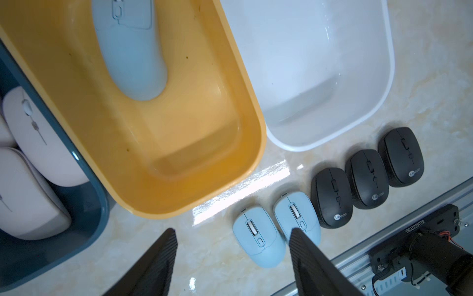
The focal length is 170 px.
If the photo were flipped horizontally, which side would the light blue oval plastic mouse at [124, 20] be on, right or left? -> Right.
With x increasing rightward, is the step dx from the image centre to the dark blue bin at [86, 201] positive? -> No.
